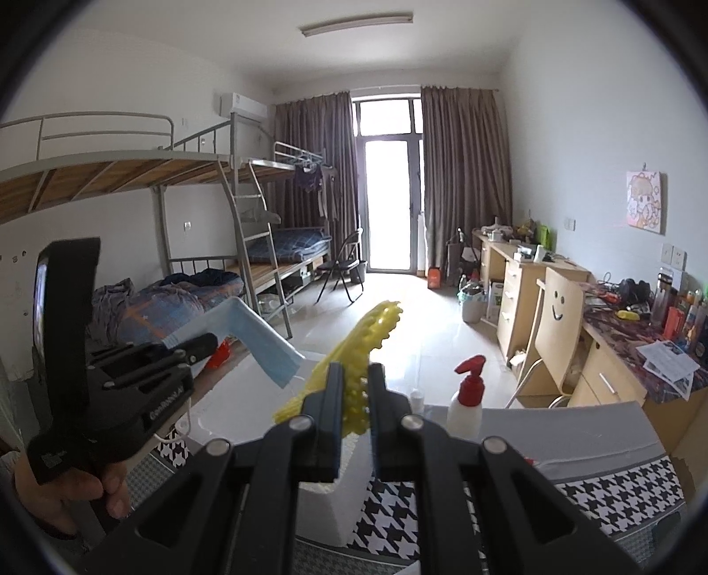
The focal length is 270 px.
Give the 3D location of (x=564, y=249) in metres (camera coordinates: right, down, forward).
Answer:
(1.688, -0.420, 1.677)

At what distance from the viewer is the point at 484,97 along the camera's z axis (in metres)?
2.567

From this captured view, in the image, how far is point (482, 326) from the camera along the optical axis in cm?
228.8

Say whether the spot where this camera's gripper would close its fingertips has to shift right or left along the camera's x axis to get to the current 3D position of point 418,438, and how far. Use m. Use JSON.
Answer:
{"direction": "right", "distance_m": 0.017}

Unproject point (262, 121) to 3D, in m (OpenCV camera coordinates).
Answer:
(-1.335, -2.601, 3.138)

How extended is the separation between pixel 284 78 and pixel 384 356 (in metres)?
3.956

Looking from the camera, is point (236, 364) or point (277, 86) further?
point (277, 86)

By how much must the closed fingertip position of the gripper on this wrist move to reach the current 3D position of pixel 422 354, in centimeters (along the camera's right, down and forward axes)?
(50.2, 36.0, 183.0)

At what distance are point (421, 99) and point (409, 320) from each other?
2.928 metres

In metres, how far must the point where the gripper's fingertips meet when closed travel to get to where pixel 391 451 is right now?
0.063

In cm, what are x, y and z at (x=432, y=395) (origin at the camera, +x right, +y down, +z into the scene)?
(46.8, 56.9, 153.3)

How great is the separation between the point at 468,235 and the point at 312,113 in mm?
2791

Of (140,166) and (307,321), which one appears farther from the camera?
(307,321)

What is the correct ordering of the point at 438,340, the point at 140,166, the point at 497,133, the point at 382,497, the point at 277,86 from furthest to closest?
the point at 277,86 → the point at 497,133 → the point at 438,340 → the point at 140,166 → the point at 382,497

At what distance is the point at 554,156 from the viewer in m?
1.608

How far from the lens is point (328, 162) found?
134.26 inches

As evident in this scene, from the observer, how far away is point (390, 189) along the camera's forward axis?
11.599ft

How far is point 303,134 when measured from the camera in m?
3.352

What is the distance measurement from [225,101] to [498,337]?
385.1 cm

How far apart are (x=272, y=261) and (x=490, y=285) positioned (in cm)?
190.8

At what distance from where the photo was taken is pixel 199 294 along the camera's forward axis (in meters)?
1.502

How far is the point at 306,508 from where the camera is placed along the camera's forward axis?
0.196m

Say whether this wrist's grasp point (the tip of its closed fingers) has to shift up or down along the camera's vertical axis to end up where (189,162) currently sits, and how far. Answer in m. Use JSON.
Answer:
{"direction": "up", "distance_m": 0.934}

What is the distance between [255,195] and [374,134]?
2.358 m

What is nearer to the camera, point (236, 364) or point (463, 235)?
point (236, 364)

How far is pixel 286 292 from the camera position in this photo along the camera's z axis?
2945 millimetres

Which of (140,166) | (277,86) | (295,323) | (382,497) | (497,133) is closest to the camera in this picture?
(382,497)
